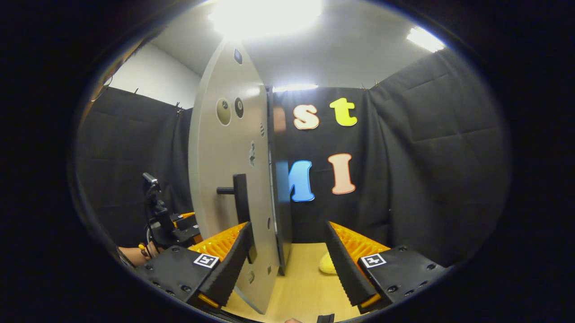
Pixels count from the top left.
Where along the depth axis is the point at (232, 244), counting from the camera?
9.5 cm
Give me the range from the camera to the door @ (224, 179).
16.8 cm
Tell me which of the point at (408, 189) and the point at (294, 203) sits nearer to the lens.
The point at (408, 189)
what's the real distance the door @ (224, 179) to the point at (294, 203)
80.1 cm
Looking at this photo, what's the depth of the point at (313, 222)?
89.0 cm
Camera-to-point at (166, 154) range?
79.9 cm
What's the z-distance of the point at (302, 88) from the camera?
103.4 cm
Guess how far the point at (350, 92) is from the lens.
92.1 cm
